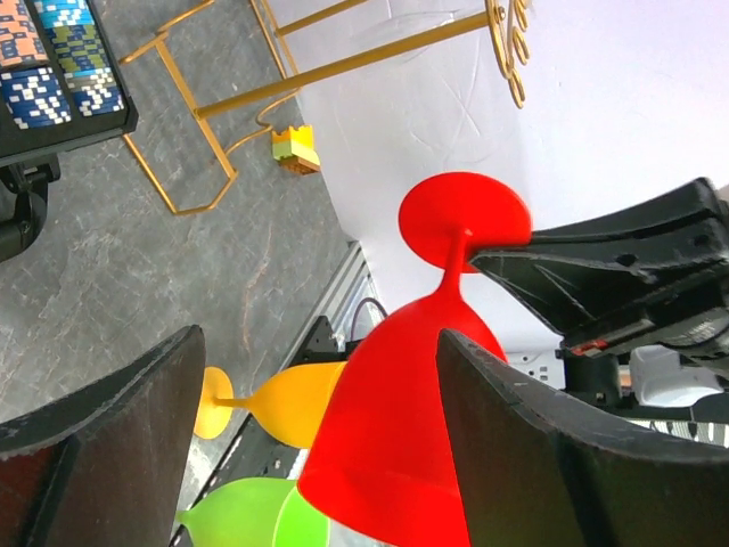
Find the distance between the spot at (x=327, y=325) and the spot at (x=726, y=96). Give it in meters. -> Around 0.608 meters
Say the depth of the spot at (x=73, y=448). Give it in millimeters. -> Around 67 millimeters
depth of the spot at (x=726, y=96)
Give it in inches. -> Around 25.6 inches
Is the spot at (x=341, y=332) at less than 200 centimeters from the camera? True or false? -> True
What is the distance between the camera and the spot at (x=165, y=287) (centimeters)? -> Around 47.5 centimeters
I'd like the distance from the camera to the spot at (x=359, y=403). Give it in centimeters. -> Around 18.1 centimeters
